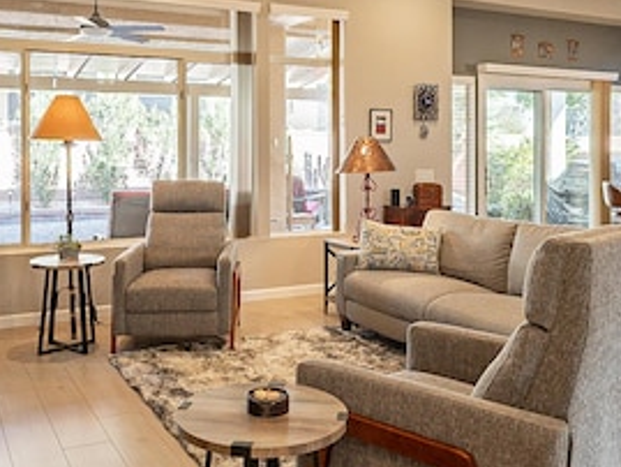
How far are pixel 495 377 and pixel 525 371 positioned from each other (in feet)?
0.31

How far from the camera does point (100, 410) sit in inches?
140

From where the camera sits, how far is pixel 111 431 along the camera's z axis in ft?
10.9

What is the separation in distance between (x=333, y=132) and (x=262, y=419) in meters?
4.53

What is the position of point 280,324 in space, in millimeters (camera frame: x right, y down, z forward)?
(-220, 630, 5157)

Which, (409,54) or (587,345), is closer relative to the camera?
(587,345)

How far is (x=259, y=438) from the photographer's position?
5.83 ft

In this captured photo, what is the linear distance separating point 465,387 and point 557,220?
6.64 m

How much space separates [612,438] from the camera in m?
2.12

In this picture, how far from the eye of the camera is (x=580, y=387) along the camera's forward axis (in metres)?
1.87

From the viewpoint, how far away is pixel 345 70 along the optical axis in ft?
20.1

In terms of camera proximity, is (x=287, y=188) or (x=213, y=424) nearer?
(x=213, y=424)

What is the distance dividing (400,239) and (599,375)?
2.83 m

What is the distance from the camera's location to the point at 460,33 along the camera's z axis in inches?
294

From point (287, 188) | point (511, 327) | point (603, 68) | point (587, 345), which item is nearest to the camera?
point (587, 345)

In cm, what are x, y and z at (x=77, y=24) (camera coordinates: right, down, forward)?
(-176, -157, 511)

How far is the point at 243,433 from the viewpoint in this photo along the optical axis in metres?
1.80

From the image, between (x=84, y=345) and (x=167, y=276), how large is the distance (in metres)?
0.66

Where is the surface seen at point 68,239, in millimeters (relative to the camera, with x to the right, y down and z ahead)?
(-1590, 26, 4618)

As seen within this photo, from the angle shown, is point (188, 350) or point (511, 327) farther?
point (188, 350)

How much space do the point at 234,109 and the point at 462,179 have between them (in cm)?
292

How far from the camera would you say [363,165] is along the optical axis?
5.30 metres

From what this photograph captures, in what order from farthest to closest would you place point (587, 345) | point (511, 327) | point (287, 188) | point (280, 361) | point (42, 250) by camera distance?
point (287, 188) > point (42, 250) > point (280, 361) > point (511, 327) > point (587, 345)
